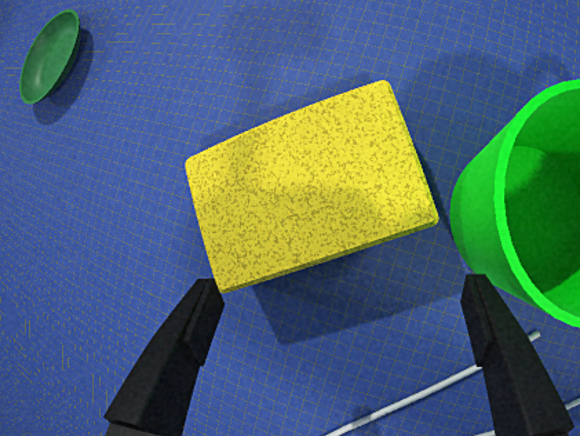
How much further from the lens than the sponge @ (x=309, y=188) is the bowl @ (x=50, y=57), in centimetres?
Answer: My estimate is 12 centimeters.
How much further from the lens than the mug @ (x=579, y=204) is point (x=170, y=271), in centimetres?
Answer: My estimate is 7 centimeters.
How much further from the lens than point (x=262, y=327) is point (x=66, y=137), in centimetres?
Answer: My estimate is 6 centimeters.
What's the spatial distance between the mug @ (x=579, y=204) and the bowl @ (x=50, y=57), in centimetres?
Answer: I get 44 centimeters.
Is point (x=566, y=14) more than 6.5 centimeters from where the picture was taken? Reply YES or NO.
Answer: YES.
How far away does point (x=332, y=389) sit from the point where this was shot, in centimetres?
Answer: 18 centimeters.
At what distance from the camera does point (x=520, y=71) appear, in centimetres?
Answer: 16 centimeters.
